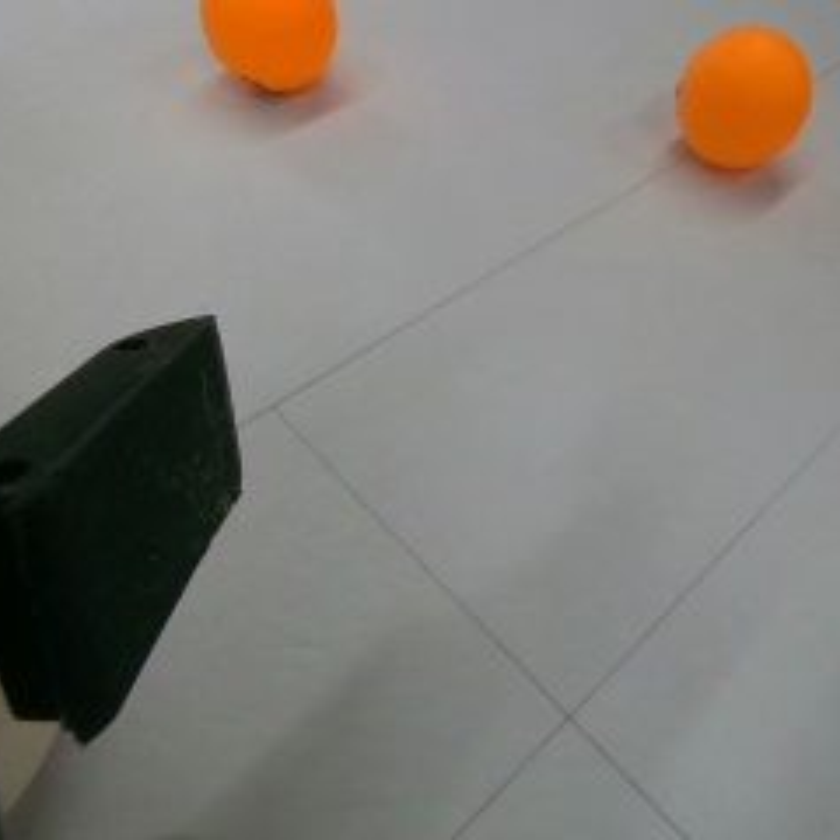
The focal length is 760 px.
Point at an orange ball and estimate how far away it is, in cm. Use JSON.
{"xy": [747, 89], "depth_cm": 21.5}
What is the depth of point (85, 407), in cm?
7.1
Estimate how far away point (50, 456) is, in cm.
6.4
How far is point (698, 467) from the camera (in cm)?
17.0
